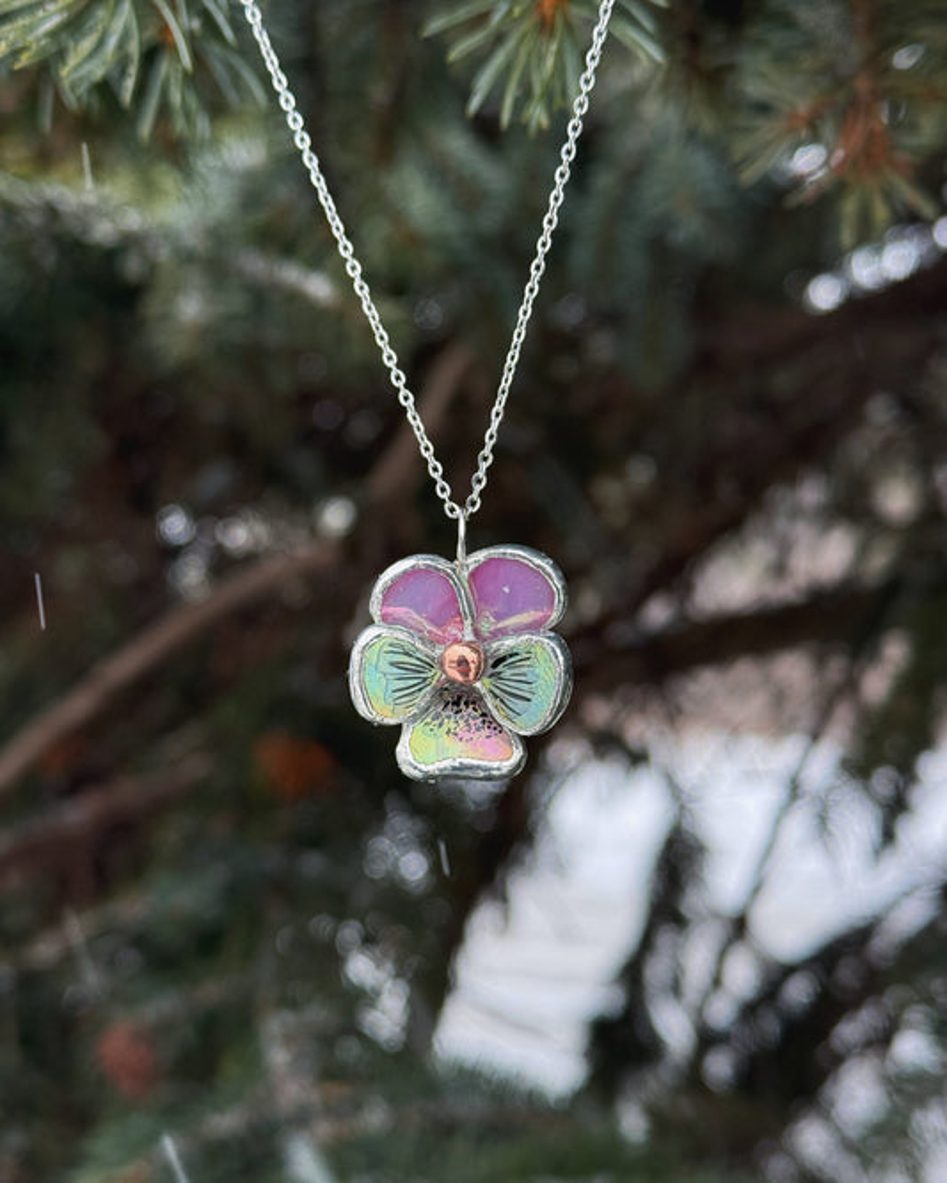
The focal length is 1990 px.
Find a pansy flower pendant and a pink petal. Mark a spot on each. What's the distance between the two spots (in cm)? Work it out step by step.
Pansy flower pendant: pixel (464, 659), depth ≈ 23.8 cm
Pink petal: pixel (459, 741), depth ≈ 23.4 cm
Gap across the image ≈ 0.9 cm
Depth gap = 23.8 - 23.4 = 0.4 cm
Total distance = √(gap across the image² + depth gap²) = √(0.9² + 0.4²) = 1.0 cm
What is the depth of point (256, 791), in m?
0.348
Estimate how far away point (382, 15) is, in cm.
24.3
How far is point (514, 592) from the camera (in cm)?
24.0
